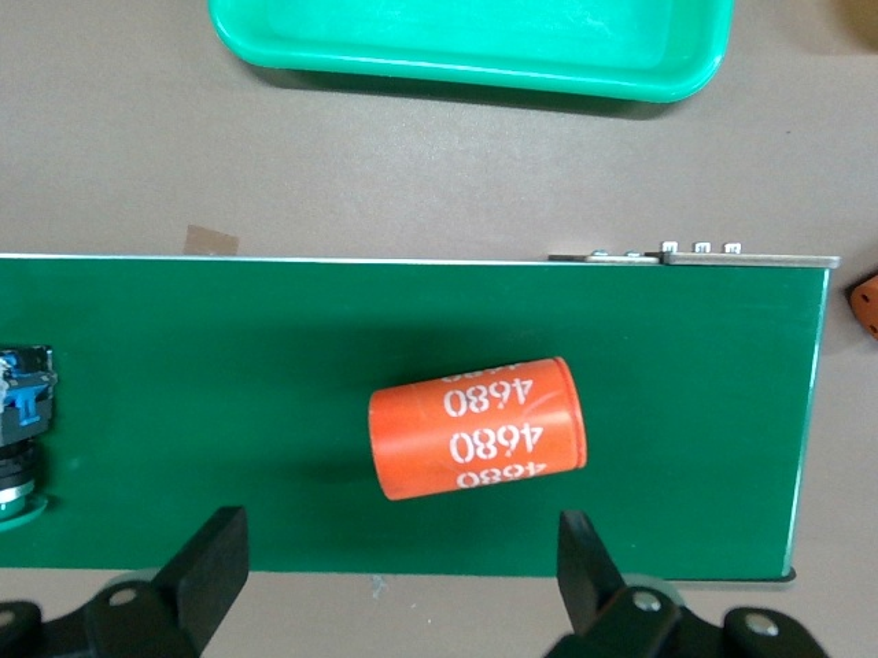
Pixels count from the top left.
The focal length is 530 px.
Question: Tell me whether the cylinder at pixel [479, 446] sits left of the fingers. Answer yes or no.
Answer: no

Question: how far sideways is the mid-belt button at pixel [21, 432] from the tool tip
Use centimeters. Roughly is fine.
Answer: 17 cm to the left

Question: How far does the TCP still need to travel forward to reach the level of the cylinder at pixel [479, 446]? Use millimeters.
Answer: 34 mm

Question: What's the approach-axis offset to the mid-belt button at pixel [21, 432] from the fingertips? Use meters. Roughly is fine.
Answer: 0.06 m

